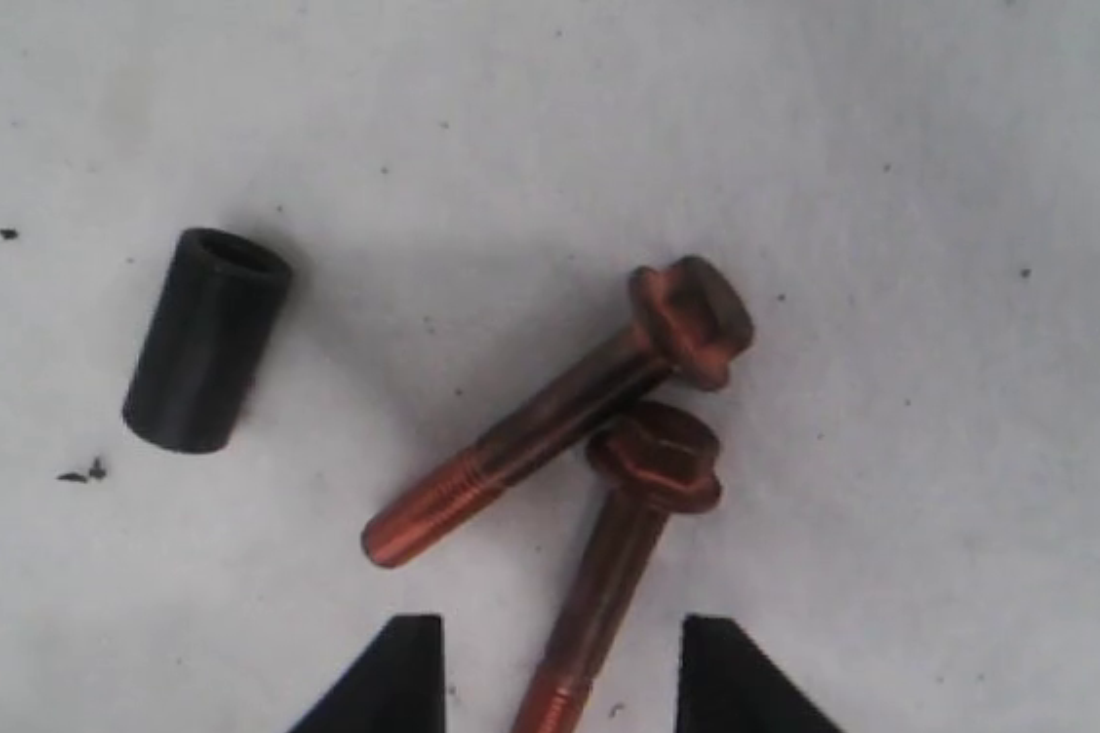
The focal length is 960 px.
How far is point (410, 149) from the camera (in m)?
0.15
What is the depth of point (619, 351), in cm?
13.7
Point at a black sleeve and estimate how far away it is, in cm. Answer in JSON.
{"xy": [207, 338], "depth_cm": 15.0}
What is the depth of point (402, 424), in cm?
16.1
